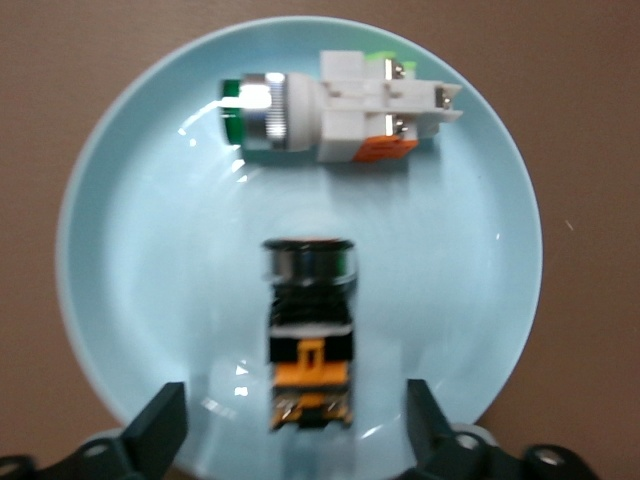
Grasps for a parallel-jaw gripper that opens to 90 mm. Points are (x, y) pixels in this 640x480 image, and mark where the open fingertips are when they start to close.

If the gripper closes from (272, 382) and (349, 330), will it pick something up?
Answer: No

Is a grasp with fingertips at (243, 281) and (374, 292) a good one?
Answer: Yes

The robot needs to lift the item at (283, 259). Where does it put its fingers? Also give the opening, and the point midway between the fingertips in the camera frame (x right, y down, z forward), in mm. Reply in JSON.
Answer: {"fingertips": [[244, 326], [376, 325]], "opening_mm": 52, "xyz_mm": [-5, 32, 154]}

